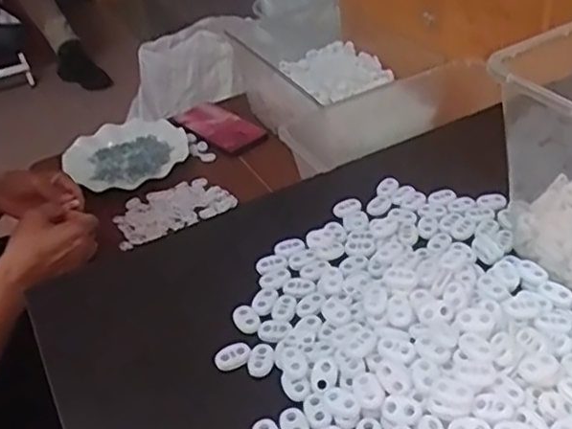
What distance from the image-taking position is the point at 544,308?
389 mm

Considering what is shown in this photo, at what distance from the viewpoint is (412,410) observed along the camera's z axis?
0.342 meters

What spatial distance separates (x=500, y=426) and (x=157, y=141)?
32.54 inches

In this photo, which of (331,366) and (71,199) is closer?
(331,366)

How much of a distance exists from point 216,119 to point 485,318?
2.525 feet

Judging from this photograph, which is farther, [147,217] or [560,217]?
[147,217]

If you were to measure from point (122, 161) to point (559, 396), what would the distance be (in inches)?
32.14

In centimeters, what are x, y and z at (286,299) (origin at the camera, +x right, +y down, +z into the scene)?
(0.1, 5.7, 42.9)

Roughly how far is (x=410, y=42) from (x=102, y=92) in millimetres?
1998

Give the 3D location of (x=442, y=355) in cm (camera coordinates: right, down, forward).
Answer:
(8.9, 8.0, 36.1)

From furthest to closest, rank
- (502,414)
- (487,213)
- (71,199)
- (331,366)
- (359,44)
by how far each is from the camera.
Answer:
(359,44) > (71,199) > (487,213) > (331,366) > (502,414)

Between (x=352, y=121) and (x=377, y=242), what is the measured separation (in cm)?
39.7

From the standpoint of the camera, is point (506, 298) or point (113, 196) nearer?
point (506, 298)

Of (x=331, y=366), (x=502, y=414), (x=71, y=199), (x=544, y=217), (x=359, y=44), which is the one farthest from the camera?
(x=359, y=44)

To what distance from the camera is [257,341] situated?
1.328ft

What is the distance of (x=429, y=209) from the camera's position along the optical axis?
488mm

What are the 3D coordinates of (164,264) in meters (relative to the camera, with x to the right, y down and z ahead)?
(-0.109, 0.045, 0.579)

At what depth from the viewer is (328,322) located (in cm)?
41.0

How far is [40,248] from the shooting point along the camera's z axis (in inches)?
28.97

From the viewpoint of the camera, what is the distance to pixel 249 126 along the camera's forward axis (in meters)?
1.030

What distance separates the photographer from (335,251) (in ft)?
1.512

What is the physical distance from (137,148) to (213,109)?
0.506 feet

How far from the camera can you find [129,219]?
0.899 metres
